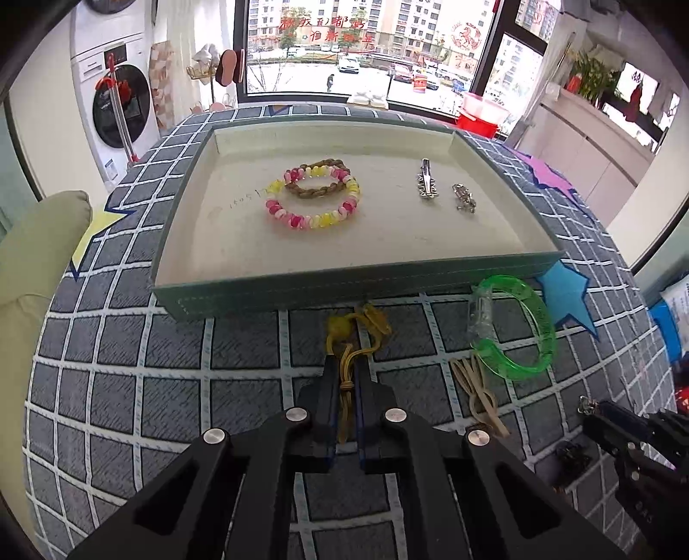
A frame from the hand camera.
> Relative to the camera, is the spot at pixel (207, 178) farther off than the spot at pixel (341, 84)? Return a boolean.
False
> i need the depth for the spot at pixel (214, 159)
0.218 metres
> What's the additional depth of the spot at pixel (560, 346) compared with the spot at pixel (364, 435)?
0.082 metres
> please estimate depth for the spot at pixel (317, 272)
0.119 metres
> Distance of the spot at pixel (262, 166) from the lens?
0.220 metres
